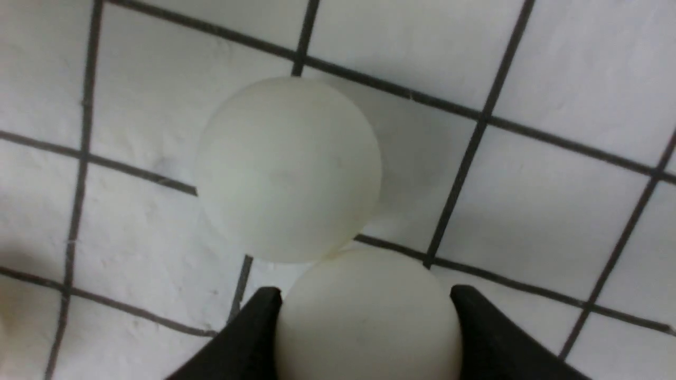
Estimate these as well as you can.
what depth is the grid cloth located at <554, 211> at 12.6 centimeters
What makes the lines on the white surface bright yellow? They aren't yellow; they're dark, nearly black.
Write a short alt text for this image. A close-up view of two pale round objects and dark gripper fingers over a white surface with a grid pattern.
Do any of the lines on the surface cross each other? Yes, the lines cross to form a grid.
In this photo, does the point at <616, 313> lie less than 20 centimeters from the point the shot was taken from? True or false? true
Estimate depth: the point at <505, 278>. 13.1 centimeters
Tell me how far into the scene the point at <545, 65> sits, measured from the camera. 11.6 centimeters
